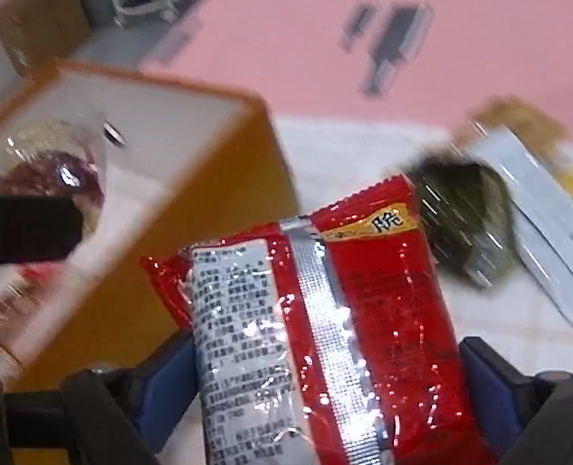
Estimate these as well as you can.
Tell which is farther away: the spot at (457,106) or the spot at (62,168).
The spot at (457,106)
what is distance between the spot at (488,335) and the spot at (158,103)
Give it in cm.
25.9 centimetres
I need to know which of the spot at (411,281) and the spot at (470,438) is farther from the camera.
The spot at (411,281)
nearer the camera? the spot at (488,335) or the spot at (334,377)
The spot at (334,377)
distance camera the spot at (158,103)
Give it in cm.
37.6 centimetres
